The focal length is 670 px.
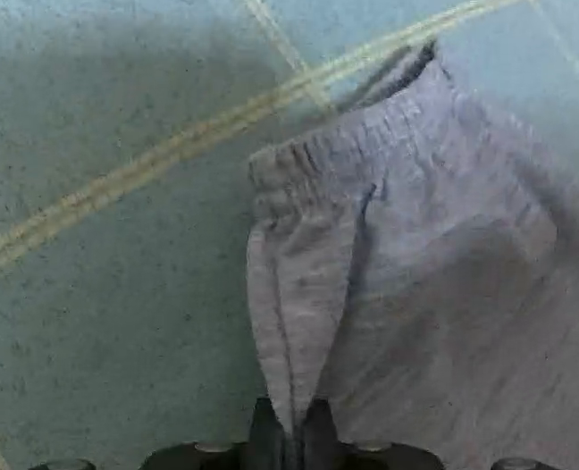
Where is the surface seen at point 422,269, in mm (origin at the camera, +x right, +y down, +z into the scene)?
(39, 10, 192)

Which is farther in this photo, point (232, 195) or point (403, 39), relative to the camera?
point (403, 39)

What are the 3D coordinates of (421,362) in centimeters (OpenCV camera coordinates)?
(3.7, 3.6, 18.2)

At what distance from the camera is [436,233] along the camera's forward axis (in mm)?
199

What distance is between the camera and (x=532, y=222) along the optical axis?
0.219m

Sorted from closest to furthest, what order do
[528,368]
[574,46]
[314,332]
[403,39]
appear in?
[314,332] < [528,368] < [403,39] < [574,46]

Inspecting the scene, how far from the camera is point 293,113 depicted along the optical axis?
0.692 ft

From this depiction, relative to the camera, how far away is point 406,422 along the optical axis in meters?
0.173

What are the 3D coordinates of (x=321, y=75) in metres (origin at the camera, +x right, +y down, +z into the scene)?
(0.011, -0.054, 0.221)

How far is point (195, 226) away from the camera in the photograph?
184 mm

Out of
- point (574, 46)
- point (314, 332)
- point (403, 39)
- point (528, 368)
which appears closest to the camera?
point (314, 332)

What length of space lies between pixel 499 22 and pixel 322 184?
0.482ft

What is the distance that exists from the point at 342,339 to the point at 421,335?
2.6cm

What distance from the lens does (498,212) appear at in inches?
8.41

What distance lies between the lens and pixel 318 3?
9.14 inches

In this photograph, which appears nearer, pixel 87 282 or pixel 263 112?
pixel 87 282

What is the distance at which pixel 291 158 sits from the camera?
19.0 centimetres

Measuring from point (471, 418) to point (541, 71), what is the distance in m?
0.172

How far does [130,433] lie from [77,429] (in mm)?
14

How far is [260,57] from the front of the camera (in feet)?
0.701

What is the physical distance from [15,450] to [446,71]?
0.195m

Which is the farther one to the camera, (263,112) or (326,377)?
(263,112)

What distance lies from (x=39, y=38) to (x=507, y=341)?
0.170m
